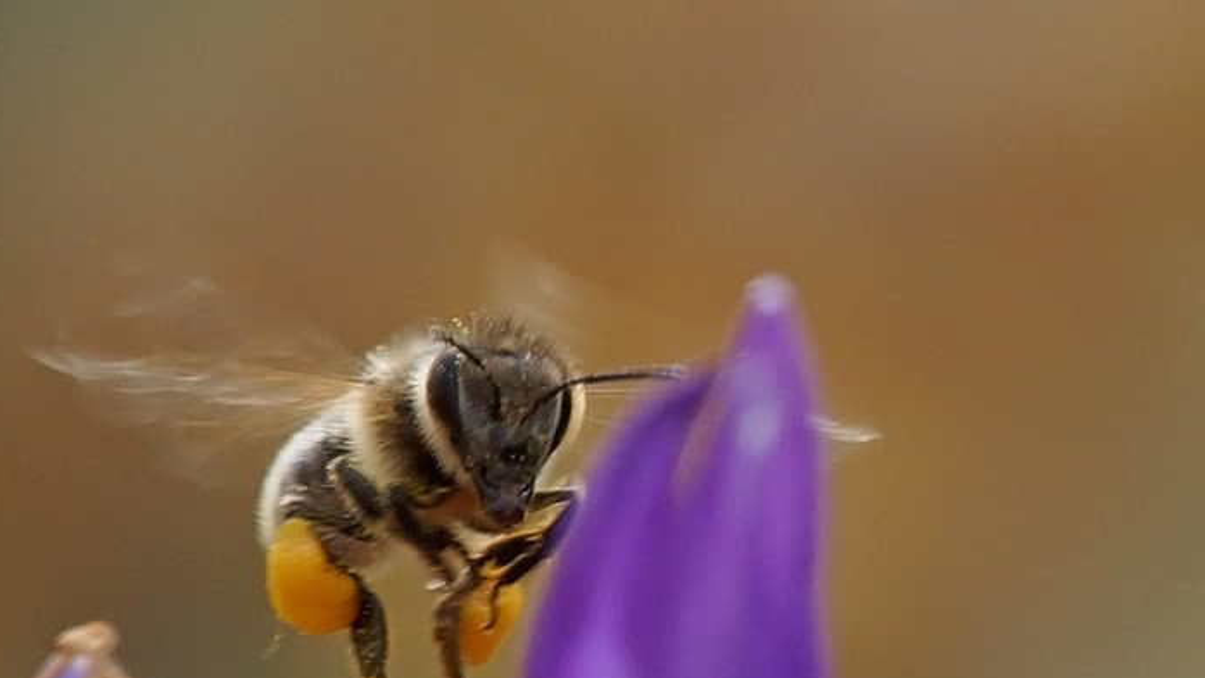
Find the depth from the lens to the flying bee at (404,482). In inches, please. 2.9
